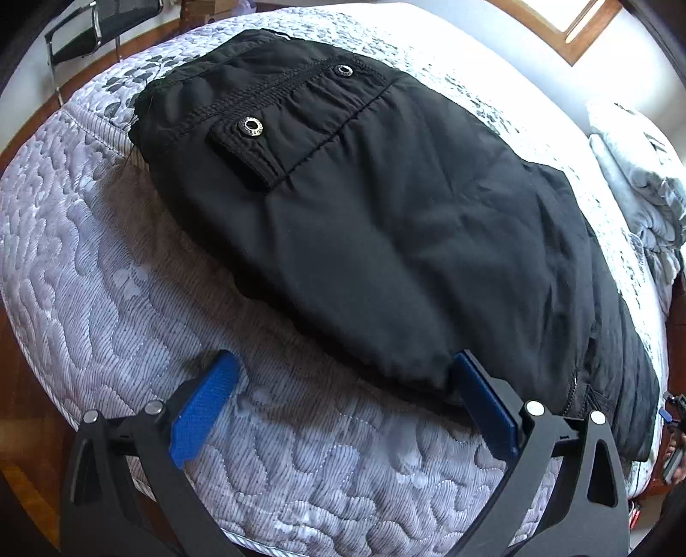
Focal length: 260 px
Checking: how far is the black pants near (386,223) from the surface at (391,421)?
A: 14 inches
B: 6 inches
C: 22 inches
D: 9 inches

B

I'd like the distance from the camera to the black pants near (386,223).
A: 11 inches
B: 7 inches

B

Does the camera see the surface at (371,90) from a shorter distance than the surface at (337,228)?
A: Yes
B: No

B

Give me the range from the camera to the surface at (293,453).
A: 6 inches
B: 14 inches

A

